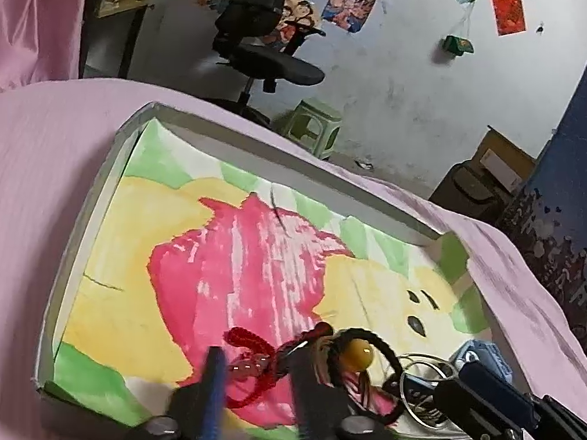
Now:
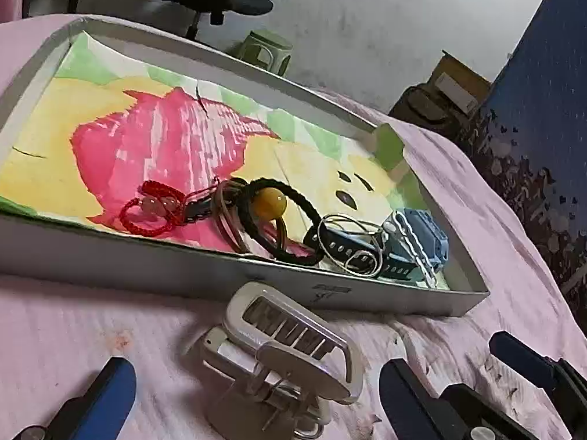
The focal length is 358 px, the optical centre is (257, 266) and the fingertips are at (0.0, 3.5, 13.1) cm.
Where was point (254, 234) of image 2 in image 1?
[341, 388]
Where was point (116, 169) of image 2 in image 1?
[199, 308]
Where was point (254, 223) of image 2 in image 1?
[341, 375]
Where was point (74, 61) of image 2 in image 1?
[144, 155]
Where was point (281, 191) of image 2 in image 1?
[368, 342]
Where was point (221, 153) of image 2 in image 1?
[302, 283]
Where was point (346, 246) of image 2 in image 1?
[423, 392]
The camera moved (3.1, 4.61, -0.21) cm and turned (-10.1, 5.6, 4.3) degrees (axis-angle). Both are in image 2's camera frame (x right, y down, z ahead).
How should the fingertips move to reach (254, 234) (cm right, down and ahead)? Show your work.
Same point in image 1: (341, 388)
Lens distortion: too large to triangulate
Depth ≈ 17.8 cm
Right of the camera = (x − centre x) × depth / focal length = (254 − 257) × 17.8 / 358 = -0.1 cm
Down from the camera = (y − centre y) × depth / focal length = (234 − 266) × 17.8 / 358 = -1.6 cm
Offset = (right, down, depth) − fingertips = (-0.1, -1.6, 17.8) − (0.0, 3.5, 13.1) = (-0.1, -5.1, 4.7) cm
Between the fingers? no
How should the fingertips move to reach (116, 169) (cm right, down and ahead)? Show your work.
Same point in image 1: (199, 308)
Lens distortion: too large to triangulate
Depth ≈ 18.0 cm
Right of the camera ≈ -7.7 cm
Down from the camera ≈ -5.3 cm
Offset = (right, down, depth) − fingertips = (-7.7, -5.3, 18.0) − (0.0, 3.5, 13.1) = (-7.7, -8.8, 4.9) cm
Between the fingers? no
